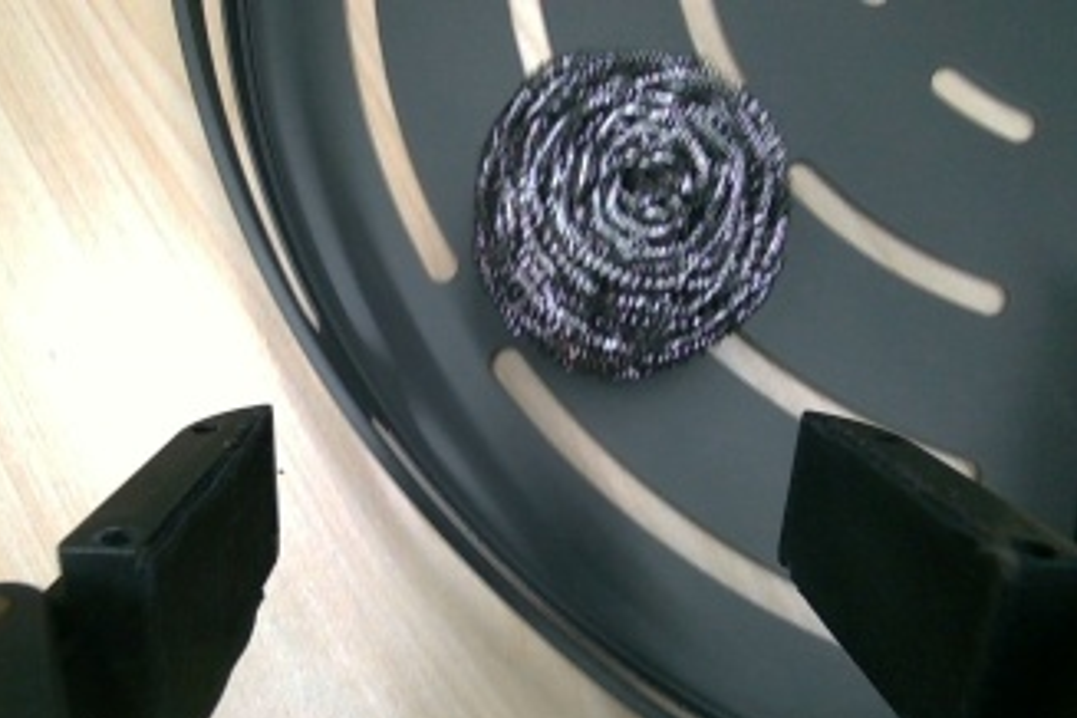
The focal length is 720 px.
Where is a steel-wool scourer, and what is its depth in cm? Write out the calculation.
Location: (634, 209)
Opposite edges: (632, 54), (632, 377)
Size in pixels = 377 - 54 = 323 px
Real size ≈ 6.1 cm
Distance from the camera = focal length * real size / size in pixels = 720 * 6.1 / 323 = 13.6 cm
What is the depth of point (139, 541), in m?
0.064
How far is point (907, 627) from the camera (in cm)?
7.5
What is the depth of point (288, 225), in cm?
17.0
